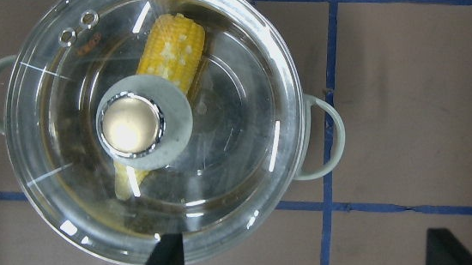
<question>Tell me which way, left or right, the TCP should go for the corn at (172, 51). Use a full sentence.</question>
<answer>The lateral correction needed for the corn at (172, 51) is to the left.</answer>
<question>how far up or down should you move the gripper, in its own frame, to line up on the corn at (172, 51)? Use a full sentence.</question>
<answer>The gripper's vertical error to the corn at (172, 51), expressed in its own frame, is 7.7 cm up.</answer>
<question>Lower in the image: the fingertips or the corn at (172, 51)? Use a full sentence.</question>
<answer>In the image, the fingertips appear lower than the corn at (172, 51).</answer>
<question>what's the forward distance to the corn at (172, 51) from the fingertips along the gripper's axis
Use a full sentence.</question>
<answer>Counting only the direction the gripper points, the corn at (172, 51) is ahead of the jaw tips by 20.2 cm.</answer>
